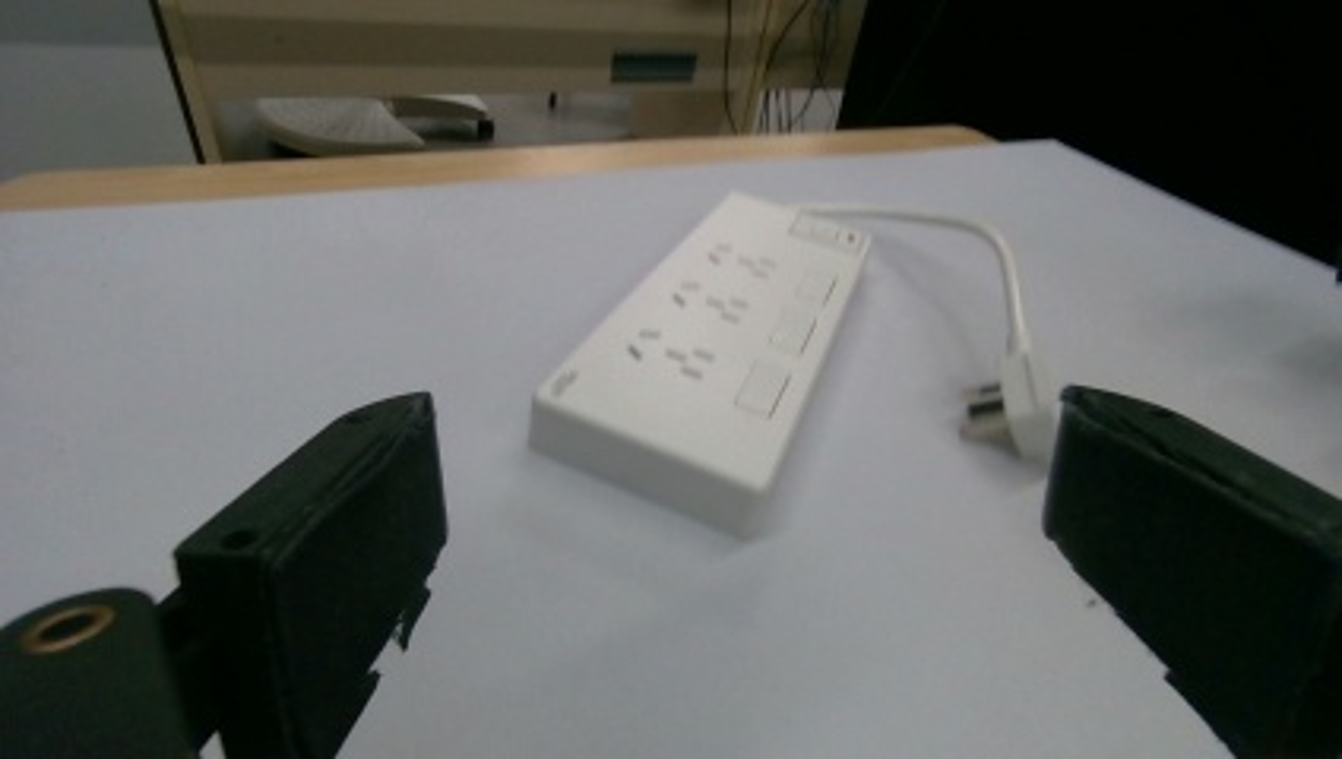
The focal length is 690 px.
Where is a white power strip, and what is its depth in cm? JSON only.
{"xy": [669, 406], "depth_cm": 24.0}
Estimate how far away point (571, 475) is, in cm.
24.2
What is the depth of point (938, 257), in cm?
42.0
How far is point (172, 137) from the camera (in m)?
1.198
